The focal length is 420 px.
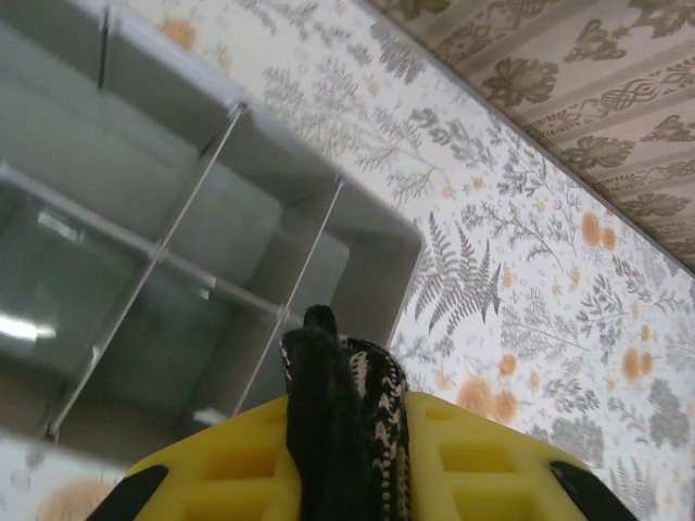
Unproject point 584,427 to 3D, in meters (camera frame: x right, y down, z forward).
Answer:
(0.257, 0.183, 0.461)

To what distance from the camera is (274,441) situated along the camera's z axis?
71 millimetres

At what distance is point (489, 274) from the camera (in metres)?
0.394

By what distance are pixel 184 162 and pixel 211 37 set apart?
0.284 ft

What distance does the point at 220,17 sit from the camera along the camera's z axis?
27.3 cm

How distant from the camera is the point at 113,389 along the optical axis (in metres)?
0.224

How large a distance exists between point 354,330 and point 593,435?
0.374 m

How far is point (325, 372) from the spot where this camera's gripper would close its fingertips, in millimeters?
19

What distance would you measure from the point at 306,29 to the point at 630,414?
1.827 feet

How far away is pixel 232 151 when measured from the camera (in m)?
0.240

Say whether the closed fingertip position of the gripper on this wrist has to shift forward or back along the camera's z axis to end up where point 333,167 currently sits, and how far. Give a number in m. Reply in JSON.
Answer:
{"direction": "forward", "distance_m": 0.123}

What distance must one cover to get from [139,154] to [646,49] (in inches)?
15.14

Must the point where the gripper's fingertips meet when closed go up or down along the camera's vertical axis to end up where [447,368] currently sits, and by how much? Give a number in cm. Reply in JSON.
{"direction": "down", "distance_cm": 5.7}

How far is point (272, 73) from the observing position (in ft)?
0.950

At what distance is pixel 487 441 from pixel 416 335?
0.274 m

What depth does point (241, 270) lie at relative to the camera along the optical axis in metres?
0.267

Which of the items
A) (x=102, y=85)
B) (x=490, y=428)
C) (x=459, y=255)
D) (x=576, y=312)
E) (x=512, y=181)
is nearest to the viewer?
(x=490, y=428)

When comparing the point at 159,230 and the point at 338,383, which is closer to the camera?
the point at 338,383

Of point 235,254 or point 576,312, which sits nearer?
point 235,254

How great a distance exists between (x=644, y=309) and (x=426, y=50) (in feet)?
1.432

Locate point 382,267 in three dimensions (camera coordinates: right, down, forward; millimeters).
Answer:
(20, 4, 267)

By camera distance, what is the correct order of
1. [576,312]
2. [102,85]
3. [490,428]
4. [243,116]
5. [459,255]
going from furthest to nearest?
[576,312] → [459,255] → [102,85] → [243,116] → [490,428]

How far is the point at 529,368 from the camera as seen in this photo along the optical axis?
0.416 metres

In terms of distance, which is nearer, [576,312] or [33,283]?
[33,283]

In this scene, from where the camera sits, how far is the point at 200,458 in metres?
0.069

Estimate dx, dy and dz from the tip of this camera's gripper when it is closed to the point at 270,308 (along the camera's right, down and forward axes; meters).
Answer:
(-0.041, -0.011, 0.111)

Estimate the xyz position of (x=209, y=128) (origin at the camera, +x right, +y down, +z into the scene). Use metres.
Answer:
(-0.076, -0.071, 0.226)
